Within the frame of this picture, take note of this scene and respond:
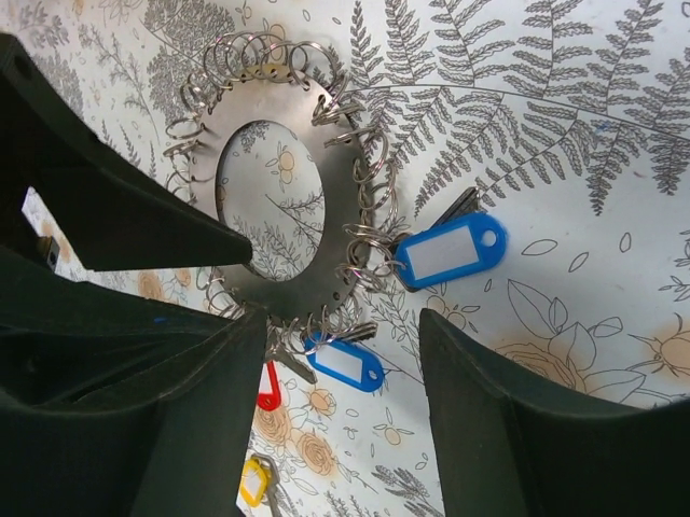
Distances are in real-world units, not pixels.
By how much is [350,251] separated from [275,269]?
5.8 cm

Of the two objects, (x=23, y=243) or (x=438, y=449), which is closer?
(x=438, y=449)

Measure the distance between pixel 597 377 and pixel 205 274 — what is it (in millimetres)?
232

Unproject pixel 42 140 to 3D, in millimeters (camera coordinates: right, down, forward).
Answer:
(-101, -41, 140)

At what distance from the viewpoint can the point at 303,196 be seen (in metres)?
0.216

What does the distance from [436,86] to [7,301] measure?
15.3cm

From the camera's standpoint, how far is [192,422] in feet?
0.256

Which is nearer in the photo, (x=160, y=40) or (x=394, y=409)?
(x=394, y=409)

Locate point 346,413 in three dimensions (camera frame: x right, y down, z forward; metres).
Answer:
(0.001, 0.082, 0.230)

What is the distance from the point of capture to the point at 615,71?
0.416 feet

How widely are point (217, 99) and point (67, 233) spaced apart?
4.46 inches

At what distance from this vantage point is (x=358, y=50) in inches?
7.04

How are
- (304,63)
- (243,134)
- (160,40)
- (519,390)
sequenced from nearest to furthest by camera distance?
1. (519,390)
2. (304,63)
3. (243,134)
4. (160,40)

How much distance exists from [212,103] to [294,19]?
7.5 centimetres

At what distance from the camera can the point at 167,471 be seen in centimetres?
6.8

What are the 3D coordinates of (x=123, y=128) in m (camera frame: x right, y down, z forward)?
(-0.166, -0.101, 0.314)

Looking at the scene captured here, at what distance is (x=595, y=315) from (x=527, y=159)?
0.058 m

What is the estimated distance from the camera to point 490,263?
0.525 ft

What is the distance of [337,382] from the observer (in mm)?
229

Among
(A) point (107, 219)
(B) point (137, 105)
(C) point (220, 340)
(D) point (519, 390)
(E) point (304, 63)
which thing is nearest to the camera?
(D) point (519, 390)

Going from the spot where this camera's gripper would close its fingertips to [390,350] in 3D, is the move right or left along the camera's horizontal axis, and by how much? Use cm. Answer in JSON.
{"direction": "right", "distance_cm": 2.3}

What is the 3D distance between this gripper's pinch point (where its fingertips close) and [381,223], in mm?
58

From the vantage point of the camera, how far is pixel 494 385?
0.081 m

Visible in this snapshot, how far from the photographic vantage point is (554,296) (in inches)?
5.95

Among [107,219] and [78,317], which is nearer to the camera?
[78,317]

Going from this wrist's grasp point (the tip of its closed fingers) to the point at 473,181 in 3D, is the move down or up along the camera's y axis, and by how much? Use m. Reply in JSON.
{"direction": "up", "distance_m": 0.050}

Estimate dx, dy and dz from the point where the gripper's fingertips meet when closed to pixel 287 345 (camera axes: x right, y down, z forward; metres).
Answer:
(-0.033, 0.029, 0.099)
